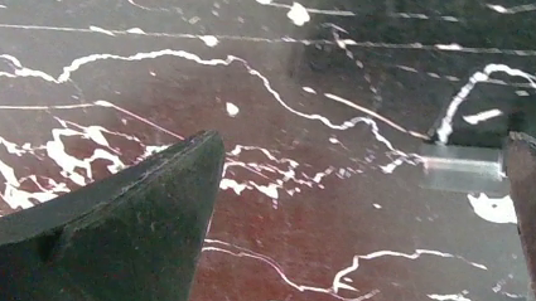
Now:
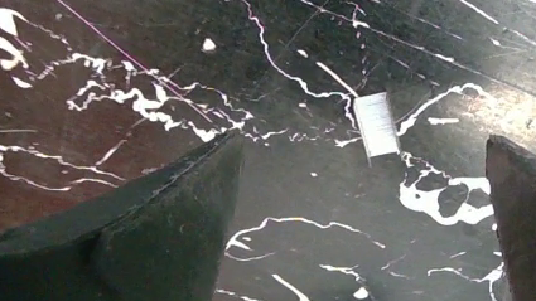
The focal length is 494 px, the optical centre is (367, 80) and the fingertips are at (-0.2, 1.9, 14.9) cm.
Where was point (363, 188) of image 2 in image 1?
[433, 209]
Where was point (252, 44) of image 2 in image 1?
[264, 96]
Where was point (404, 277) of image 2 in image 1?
[523, 297]
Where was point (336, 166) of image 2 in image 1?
[394, 193]
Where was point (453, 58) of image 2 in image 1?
[458, 44]
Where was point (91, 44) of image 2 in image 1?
[153, 136]
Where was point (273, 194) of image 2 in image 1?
[349, 233]
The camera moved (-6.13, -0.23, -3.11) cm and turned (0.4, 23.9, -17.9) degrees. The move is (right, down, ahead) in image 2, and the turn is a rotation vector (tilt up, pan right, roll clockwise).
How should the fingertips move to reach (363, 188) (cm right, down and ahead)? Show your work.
Same point in image 1: (433, 209)
Lens distortion: small
Corrected for the turn = (433, 209) rotated by (-0.4, -23.9, 17.9) degrees = (179, 201)
Disparity in x = 179 - 363 = -184 px
Pixels from centre = 179 - 367 = -188 px
Depth = (focal length * move right - pixels from centre * move ahead) / disparity = (494 * (-6.13) - (-188) * (-3.11)) / (-184) = (-3028.22 - 584.68) / (-184) = -3612.9 / (-184) = 19.6 cm
Right of the camera = (x - centre x) * depth / focal length = (363 - 367) * 19.6 / 494 = -0.2 cm
Down from the camera = (y - centre y) * depth / focal length = (188 - 80) * 19.6 / 494 = 4.3 cm
From the fingertips = (right, down, depth) - fingertips = (-0.2, 4.3, 19.6) - (-0.2, 1.9, 14.9) = (0.0, 2.4, 4.7) cm
Is that point where the fingertips would close? no
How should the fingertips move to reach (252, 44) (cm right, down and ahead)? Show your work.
Same point in image 1: (264, 96)
Lens distortion: small
Corrected for the turn = (264, 96) rotated by (-0.4, -23.9, 17.9) degrees = (16, 27)
Disparity in x = 16 - 252 = -236 px
Pixels from centre = 16 - 367 = -351 px
Depth = (focal length * move right - pixels from centre * move ahead) / disparity = (494 * (-6.13) - (-351) * (-3.11)) / (-236) = (-3028.22 - 1091.61) / (-236) = -4119.83 / (-236) = 17.5 cm
Right of the camera = (x - centre x) * depth / focal length = (252 - 367) * 17.5 / 494 = -4.1 cm
Down from the camera = (y - centre y) * depth / focal length = (44 - 80) * 17.5 / 494 = -1.3 cm
From the fingertips = (right, down, depth) - fingertips = (-4.1, -1.3, 17.5) - (-0.2, 1.9, 14.9) = (-3.9, -3.2, 2.6) cm
Is that point where the fingertips would close? no
